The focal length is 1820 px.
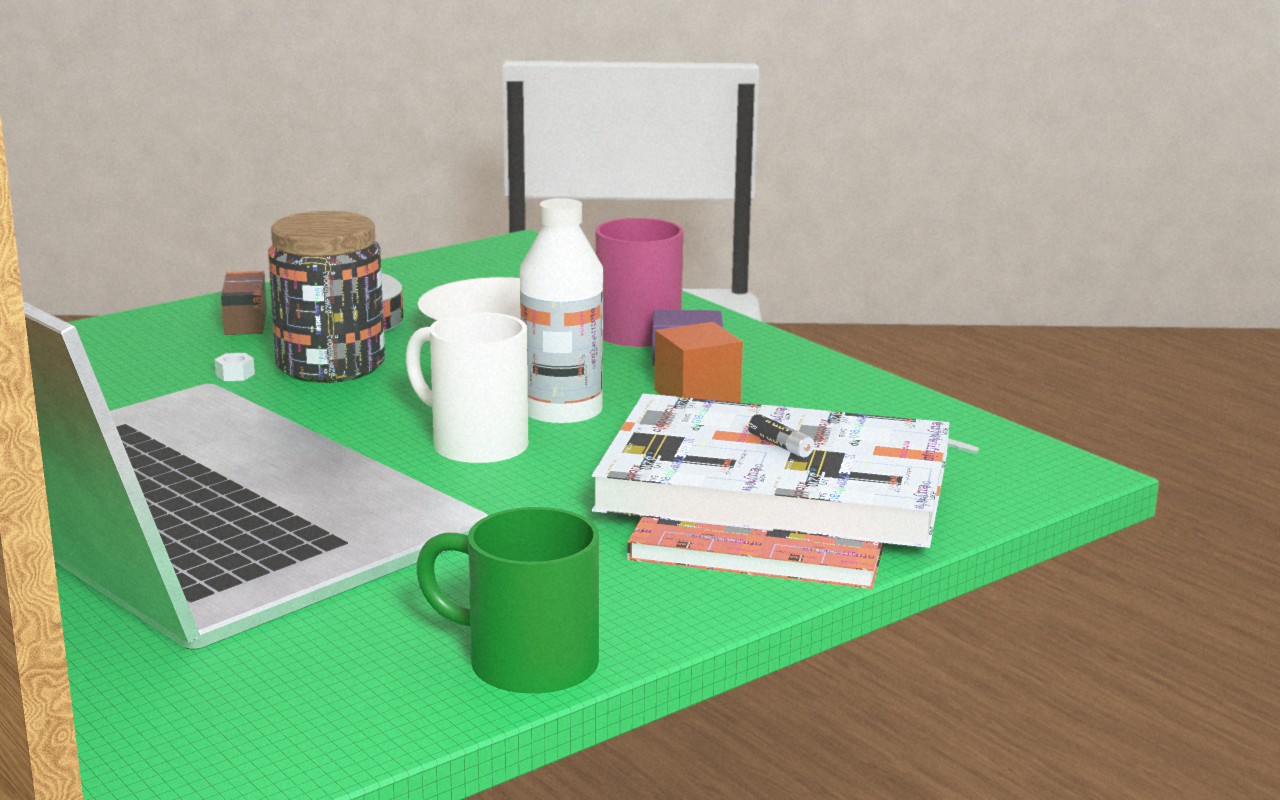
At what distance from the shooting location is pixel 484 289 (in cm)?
155.1

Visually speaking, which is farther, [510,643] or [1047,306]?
[1047,306]

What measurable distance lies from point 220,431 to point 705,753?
4.840ft

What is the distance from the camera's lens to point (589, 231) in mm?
4292

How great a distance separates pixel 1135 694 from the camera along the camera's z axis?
278.4cm

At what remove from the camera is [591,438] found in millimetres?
1308

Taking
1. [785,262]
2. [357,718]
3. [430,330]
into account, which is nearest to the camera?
[357,718]

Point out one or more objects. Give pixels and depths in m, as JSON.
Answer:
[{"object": "nut", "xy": [234, 367], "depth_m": 1.402}, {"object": "mug", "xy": [475, 385], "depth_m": 1.244}]

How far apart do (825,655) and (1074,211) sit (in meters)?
1.78

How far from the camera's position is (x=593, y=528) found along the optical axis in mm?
991

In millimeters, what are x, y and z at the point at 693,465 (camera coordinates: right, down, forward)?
(34, 42, 1170)

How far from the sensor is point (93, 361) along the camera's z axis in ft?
4.74

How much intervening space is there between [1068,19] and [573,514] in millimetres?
3384

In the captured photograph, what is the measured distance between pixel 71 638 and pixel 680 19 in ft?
10.70

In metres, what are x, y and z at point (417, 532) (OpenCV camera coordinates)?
(-0.139, 0.083, 1.134)

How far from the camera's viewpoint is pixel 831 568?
3.607 ft

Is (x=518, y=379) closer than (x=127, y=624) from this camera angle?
No

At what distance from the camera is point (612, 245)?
146.4 centimetres
